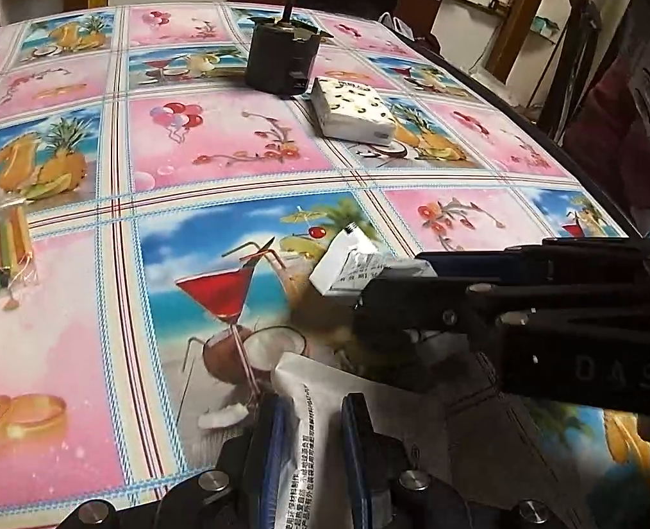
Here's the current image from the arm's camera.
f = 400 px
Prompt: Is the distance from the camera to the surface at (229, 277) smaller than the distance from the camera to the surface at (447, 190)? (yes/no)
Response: yes

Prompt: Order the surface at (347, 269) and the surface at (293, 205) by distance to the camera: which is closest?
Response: the surface at (347, 269)

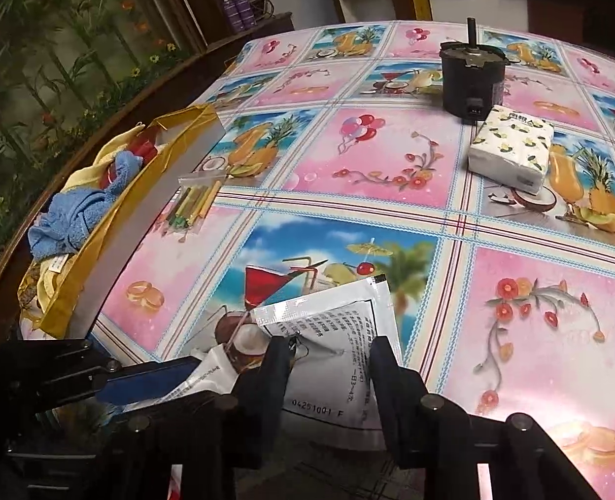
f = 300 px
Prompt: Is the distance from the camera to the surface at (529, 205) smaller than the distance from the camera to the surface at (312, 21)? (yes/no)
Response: yes

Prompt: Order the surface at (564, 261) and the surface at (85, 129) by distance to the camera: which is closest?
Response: the surface at (564, 261)

